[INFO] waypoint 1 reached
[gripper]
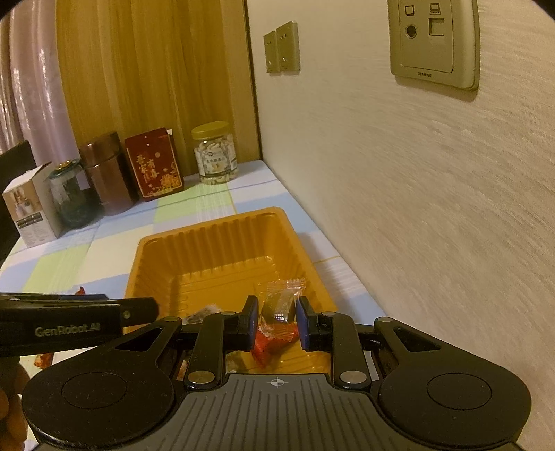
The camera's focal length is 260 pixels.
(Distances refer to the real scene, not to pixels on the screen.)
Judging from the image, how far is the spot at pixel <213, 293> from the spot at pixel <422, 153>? 29.5 cm
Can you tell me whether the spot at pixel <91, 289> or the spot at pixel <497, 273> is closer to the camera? The spot at pixel <497, 273>
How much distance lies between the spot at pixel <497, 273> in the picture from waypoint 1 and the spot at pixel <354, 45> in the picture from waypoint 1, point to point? 23.9 cm
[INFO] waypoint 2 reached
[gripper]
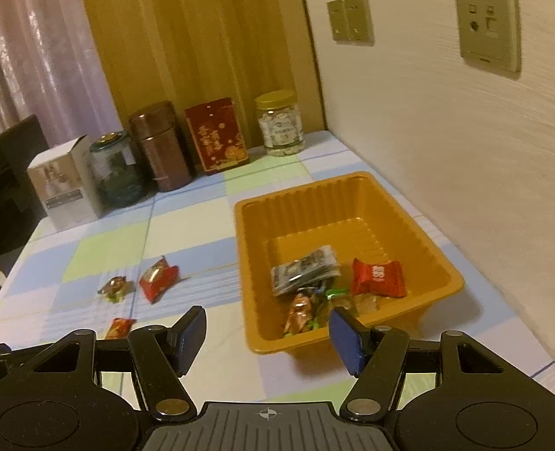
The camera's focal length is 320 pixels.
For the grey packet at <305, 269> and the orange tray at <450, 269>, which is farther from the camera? The grey packet
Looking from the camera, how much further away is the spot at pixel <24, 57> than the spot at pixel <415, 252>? 78.3 cm
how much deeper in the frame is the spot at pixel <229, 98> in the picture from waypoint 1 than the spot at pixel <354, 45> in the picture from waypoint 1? 39.7 cm
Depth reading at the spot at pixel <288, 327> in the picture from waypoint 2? 33.6 cm
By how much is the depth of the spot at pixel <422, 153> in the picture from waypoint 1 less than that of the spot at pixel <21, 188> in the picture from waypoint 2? 59.4 cm
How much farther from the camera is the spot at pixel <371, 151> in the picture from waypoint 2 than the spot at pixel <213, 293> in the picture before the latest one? 28.1 cm
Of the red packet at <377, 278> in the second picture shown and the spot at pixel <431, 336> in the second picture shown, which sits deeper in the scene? The red packet at <377, 278> in the second picture shown
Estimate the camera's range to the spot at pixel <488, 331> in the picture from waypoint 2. 29.3 cm
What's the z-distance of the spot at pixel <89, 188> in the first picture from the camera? 53.5 cm
